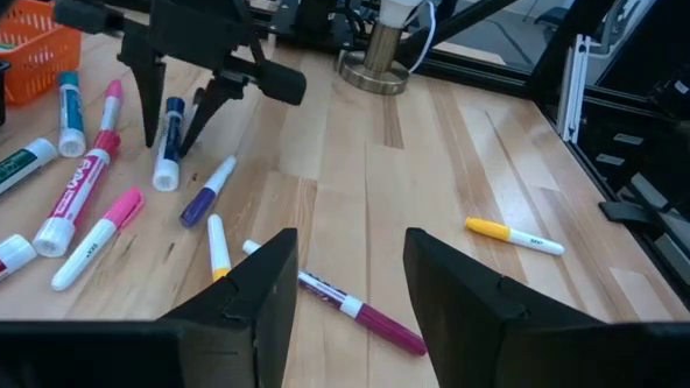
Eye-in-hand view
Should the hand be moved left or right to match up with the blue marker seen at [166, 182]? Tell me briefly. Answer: Looks like left.
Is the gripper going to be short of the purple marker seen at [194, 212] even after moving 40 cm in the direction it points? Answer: no
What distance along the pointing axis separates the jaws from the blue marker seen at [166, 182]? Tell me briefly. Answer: About 17.9 cm, forward only.
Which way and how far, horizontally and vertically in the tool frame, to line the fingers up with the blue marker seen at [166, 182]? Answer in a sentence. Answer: Move the gripper 13.0 cm left and 4.5 cm down.
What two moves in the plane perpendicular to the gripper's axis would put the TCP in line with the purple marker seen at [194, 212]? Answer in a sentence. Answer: Shift 10.1 cm left and 5.8 cm down.
